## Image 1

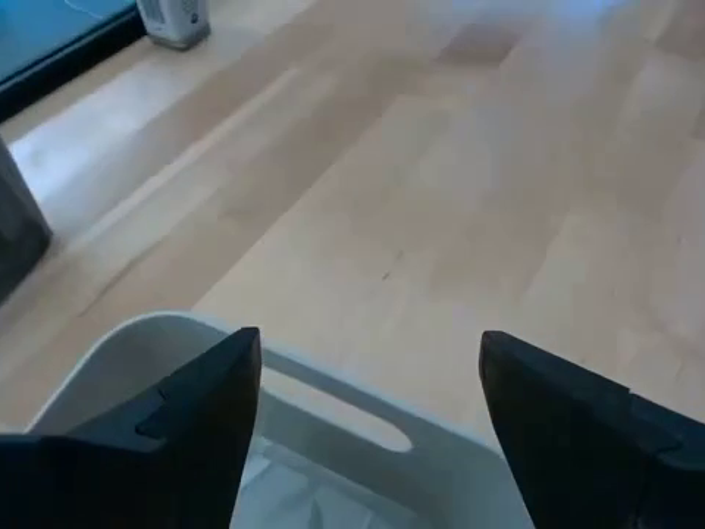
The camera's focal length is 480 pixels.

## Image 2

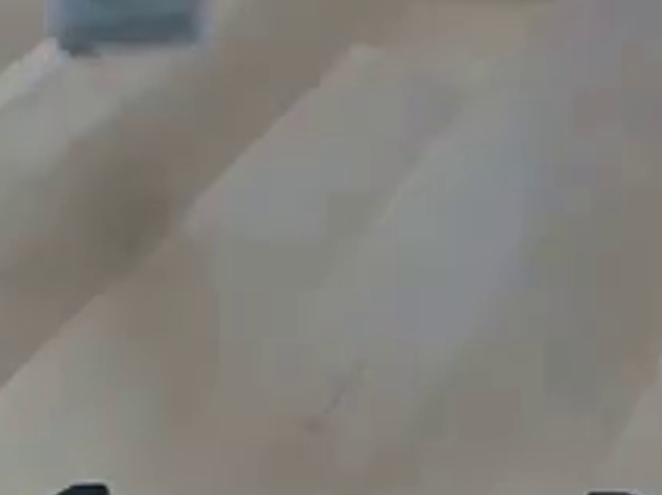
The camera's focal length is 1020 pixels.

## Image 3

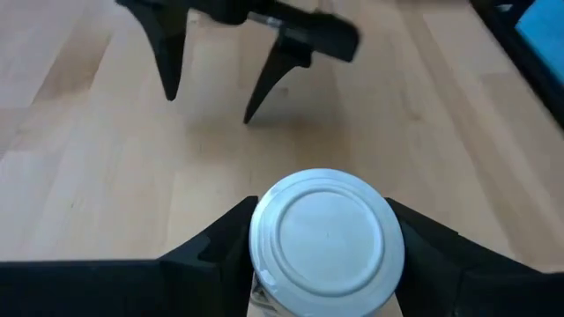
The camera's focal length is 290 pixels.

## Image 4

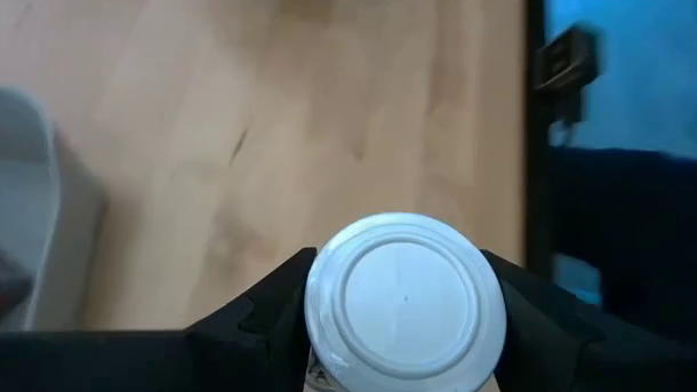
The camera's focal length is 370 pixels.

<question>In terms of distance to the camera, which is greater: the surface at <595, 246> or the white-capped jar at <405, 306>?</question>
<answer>surface at <595, 246></answer>
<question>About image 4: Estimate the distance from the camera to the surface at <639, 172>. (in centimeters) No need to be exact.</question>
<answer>34</answer>
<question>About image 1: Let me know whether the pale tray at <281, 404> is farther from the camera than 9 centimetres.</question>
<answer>yep</answer>
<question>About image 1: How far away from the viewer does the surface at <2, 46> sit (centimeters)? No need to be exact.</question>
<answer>220</answer>
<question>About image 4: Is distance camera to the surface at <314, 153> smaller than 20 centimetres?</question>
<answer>nope</answer>
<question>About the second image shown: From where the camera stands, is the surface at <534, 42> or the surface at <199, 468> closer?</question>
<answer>surface at <199, 468></answer>
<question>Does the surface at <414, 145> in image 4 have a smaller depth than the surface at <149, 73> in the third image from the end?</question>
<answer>yep</answer>
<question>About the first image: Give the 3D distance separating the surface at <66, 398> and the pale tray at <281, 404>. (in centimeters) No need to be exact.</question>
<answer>7</answer>
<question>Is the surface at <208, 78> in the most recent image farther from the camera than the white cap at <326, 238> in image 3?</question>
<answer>yep</answer>
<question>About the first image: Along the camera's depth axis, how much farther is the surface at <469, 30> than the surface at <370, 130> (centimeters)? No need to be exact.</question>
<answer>8</answer>
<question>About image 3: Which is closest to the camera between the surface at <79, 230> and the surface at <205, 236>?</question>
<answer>surface at <205, 236></answer>
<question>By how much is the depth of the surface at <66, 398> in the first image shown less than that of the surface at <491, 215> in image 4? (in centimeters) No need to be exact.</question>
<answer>16</answer>
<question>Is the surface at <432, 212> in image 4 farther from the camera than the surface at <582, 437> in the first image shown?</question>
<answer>yep</answer>
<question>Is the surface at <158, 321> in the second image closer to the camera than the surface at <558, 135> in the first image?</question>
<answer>yep</answer>
